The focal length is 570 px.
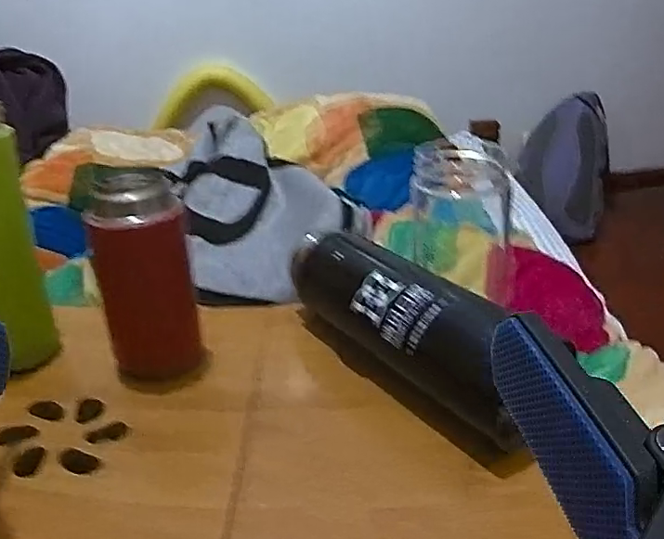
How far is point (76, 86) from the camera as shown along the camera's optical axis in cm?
173.9

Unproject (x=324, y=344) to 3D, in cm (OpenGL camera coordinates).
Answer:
(-0.4, -5.1, -38.9)

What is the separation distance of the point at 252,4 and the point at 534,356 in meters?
1.780

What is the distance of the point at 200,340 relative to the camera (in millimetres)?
366

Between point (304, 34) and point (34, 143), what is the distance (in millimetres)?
1016

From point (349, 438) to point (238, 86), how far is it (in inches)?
64.33

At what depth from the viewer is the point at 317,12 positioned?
167.2 cm

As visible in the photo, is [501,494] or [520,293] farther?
[520,293]

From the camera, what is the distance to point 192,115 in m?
1.800

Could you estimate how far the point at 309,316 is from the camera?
0.423 meters

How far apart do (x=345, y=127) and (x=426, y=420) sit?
2.502 feet

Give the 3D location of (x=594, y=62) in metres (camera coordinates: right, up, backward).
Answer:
(0.956, 0.676, -1.791)

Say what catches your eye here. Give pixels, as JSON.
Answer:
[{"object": "clear glass jar", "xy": [460, 211]}]

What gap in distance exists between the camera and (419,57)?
176.1 centimetres

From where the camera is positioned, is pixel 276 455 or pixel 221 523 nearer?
pixel 221 523

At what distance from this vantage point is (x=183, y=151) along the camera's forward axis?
3.386 feet

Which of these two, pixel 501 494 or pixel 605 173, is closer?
pixel 501 494

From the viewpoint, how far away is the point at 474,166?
357 millimetres
